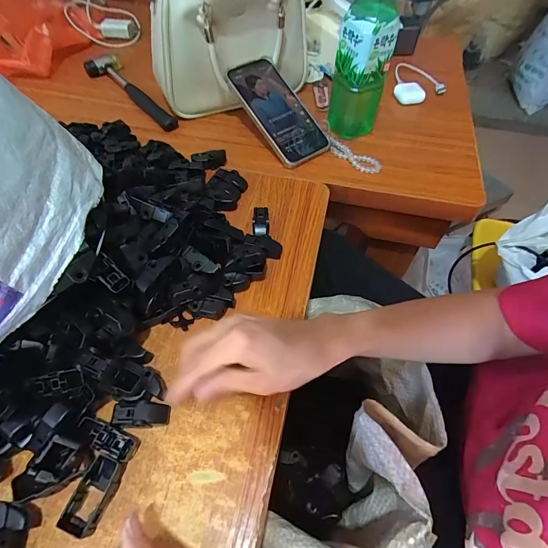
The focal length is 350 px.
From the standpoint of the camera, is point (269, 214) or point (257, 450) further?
point (269, 214)

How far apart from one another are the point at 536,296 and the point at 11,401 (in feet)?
1.417

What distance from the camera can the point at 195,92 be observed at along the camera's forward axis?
516 millimetres

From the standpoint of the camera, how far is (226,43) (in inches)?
19.30

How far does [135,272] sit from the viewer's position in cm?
33.2

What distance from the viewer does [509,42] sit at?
1.750 meters

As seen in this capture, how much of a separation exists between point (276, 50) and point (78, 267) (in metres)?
0.417

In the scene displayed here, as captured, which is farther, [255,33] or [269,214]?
[255,33]

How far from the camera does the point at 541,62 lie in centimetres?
137.2

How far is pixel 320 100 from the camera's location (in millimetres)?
575

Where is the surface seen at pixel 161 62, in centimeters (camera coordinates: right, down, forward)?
(-15.8, -29.9, 49.4)

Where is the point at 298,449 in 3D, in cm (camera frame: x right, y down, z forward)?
(3.5, 24.3, 48.5)

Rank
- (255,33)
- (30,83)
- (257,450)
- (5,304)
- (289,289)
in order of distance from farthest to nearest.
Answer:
(30,83) → (255,33) → (289,289) → (257,450) → (5,304)

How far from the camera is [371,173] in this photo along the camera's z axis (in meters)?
0.481

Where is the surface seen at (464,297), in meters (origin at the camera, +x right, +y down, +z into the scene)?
(0.183, 0.023, 0.336)

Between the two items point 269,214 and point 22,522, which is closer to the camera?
point 22,522

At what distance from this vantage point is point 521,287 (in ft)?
1.054

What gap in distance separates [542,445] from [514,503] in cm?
4.1

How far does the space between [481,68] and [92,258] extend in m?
2.030

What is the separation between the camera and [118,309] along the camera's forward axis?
0.302m

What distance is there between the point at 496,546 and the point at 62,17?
3.111 ft

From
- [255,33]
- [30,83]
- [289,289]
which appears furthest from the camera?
[30,83]

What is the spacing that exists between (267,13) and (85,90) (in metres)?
0.331
